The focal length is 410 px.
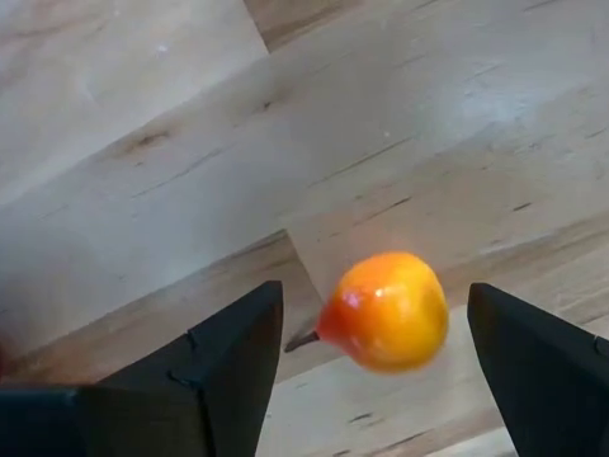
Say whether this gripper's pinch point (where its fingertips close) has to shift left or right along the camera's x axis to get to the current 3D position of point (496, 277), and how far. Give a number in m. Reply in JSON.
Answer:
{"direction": "right", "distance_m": 0.038}

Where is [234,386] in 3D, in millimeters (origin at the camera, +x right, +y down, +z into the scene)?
(-12, 27, 71)

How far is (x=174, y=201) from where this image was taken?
0.124 metres

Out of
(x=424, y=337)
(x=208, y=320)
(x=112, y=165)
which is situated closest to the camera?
(x=208, y=320)

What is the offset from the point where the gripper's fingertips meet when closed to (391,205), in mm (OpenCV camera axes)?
(6, -27, 7)

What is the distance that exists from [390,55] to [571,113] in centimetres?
5.1

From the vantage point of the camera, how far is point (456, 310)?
120mm

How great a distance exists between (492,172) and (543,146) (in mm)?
15

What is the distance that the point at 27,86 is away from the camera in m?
0.122

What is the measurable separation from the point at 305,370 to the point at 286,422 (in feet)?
0.068

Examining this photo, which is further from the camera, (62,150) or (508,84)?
(62,150)

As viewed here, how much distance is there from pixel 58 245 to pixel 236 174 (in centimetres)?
6.1

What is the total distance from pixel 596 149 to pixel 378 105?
0.198ft

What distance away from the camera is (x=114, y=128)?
12.1 cm

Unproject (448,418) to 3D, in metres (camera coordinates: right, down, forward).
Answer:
(0.046, 0.061, 0.128)

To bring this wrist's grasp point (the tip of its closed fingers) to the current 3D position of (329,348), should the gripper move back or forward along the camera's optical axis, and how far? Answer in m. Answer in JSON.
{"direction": "forward", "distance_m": 0.020}

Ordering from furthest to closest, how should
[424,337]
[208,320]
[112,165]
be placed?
[112,165], [424,337], [208,320]

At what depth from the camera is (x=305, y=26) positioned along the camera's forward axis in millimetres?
108

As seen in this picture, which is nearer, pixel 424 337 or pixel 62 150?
pixel 424 337

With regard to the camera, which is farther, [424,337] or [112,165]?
[112,165]

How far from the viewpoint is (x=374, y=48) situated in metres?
0.107

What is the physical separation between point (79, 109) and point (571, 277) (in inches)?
5.89

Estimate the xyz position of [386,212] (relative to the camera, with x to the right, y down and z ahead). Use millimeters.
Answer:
(24, -5, 116)

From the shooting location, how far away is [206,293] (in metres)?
0.129

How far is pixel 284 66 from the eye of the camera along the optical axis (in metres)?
0.111

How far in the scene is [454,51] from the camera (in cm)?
10.5

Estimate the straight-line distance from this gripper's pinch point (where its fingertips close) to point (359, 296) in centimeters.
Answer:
0.5
